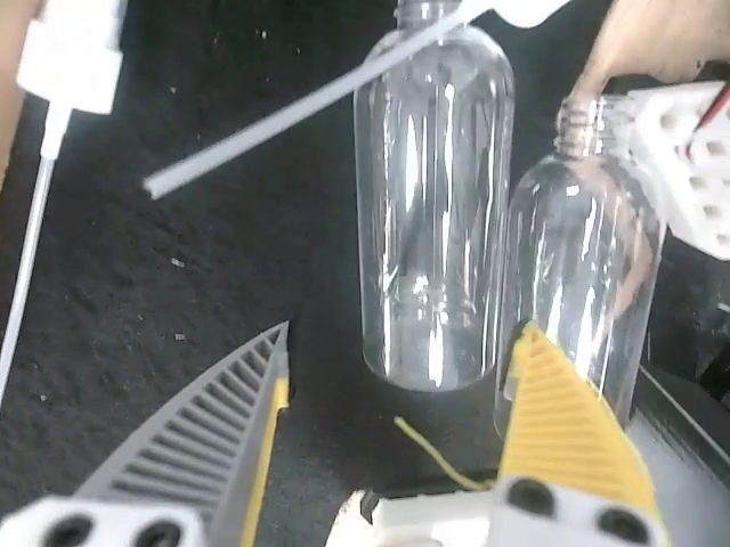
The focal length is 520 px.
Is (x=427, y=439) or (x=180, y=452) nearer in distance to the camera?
(x=180, y=452)

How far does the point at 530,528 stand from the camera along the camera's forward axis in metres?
0.072

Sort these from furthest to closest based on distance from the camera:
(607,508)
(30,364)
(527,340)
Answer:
(30,364) → (527,340) → (607,508)

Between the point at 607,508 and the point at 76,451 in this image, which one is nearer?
the point at 607,508

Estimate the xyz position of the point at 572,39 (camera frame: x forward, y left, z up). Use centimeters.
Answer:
(15.9, -6.7, 7.0)

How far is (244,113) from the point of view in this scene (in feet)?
0.557

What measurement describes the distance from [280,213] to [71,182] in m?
0.072

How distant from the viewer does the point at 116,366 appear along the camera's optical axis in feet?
0.662

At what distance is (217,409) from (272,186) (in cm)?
9.6

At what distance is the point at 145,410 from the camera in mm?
207

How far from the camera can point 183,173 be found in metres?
0.176

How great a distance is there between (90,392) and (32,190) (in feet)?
0.265

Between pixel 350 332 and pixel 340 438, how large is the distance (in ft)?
0.156

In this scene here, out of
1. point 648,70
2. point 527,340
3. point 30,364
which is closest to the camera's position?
point 527,340

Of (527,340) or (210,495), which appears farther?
(527,340)

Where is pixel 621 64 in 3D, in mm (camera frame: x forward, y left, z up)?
(157, -81, 61)

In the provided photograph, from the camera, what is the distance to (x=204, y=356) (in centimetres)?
20.0

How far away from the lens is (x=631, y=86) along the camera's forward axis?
15.8 cm

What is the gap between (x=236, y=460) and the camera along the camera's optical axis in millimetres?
89

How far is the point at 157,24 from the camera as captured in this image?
16.1cm

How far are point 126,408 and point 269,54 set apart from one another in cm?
14.6

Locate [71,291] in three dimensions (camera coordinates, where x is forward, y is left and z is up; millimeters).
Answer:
(192, 104, -9)
